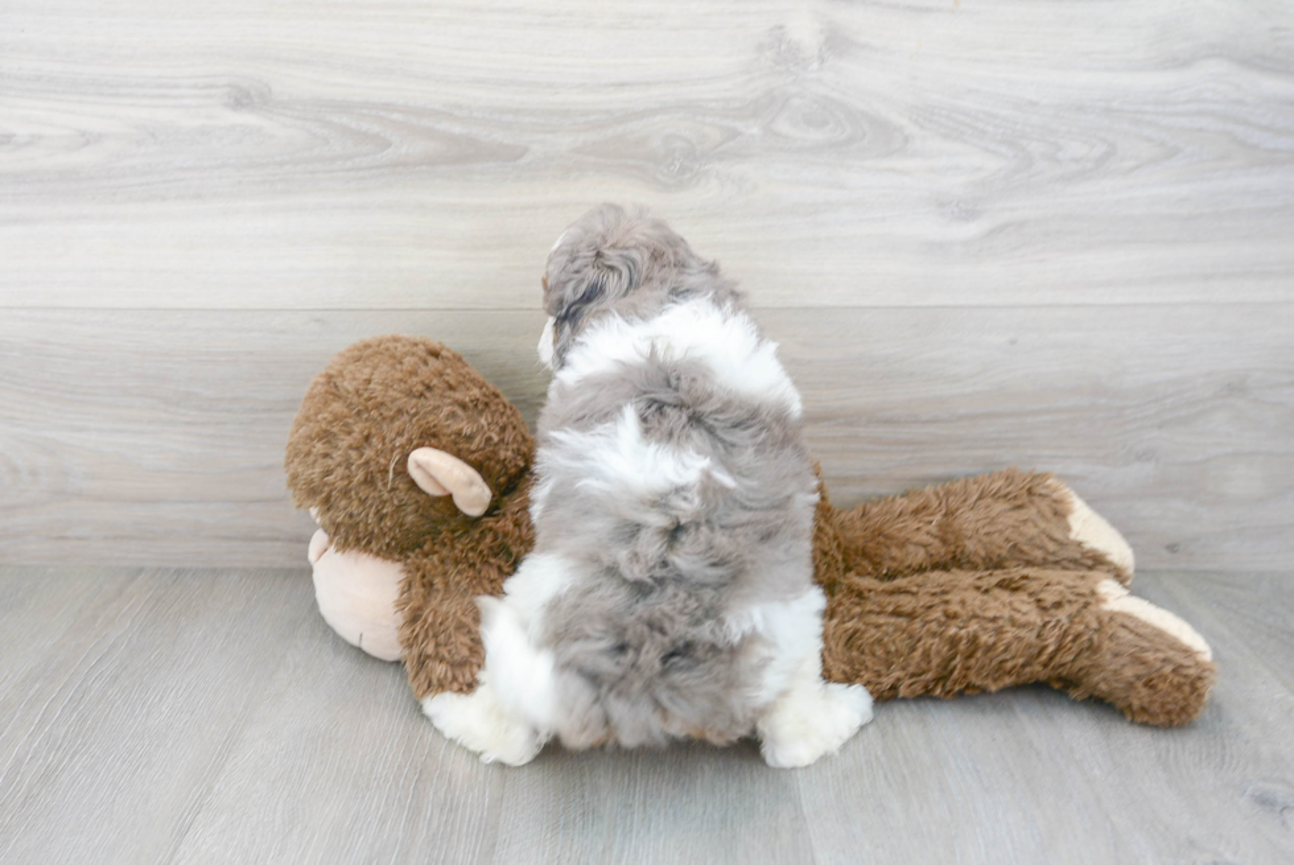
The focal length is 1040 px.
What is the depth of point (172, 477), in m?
0.702
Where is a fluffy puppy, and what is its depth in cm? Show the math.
Pixel: (659, 526)
Edge pixels: (655, 221), (663, 740)
Span in the image = √((663 - 655)² + (740 - 221)²) = 519 px
Actual span ≈ 25.7 cm
Distance from the camera = focal length · actual span / span in the image = 1040 · 25.7 / 519 = 51.5 cm
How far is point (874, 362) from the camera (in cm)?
66.6
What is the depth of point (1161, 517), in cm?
70.9
